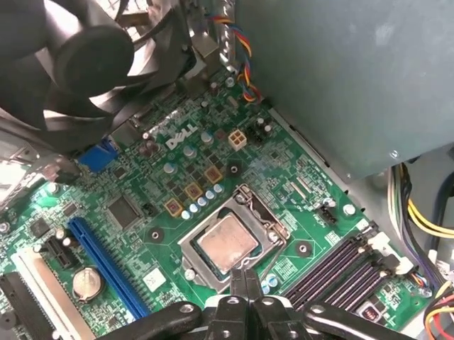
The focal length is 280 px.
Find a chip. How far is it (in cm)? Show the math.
Location: (38, 228)
Opposite edges: (32, 233), (45, 222)
Apparent size = sqrt((45 - 32)^2 + (233 - 222)^2) = 17 px
Physical size ≈ 1.2 cm
Depth = focal length * physical size / apparent size = 280 * 1.2 / 17 = 19.8 cm
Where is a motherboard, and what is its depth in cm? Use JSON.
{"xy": [203, 188], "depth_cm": 20.6}
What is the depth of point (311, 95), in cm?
16.7
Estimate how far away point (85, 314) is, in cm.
19.5
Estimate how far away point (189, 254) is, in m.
0.196
